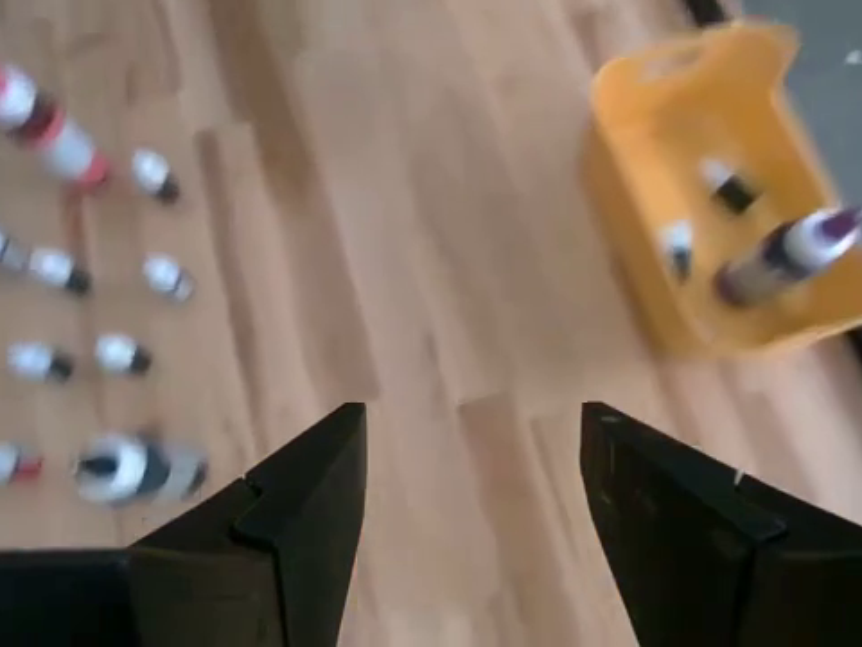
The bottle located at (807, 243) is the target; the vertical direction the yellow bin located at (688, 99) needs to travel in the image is down.
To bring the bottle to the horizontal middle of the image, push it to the left.
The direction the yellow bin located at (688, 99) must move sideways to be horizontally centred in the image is left.
